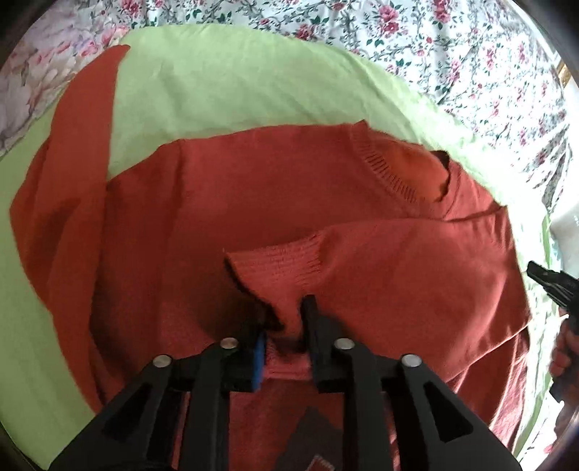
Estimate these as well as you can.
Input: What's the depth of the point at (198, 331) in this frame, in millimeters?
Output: Roughly 98 millimeters
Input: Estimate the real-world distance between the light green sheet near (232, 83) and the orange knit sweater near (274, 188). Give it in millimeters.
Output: Roughly 133 millimeters
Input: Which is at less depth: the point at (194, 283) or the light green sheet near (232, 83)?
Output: The point at (194, 283)
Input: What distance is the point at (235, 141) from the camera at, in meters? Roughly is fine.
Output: Roughly 0.15 meters
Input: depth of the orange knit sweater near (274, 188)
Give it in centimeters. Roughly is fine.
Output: Roughly 14 centimeters
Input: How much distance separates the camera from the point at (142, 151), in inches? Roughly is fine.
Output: Roughly 5 inches
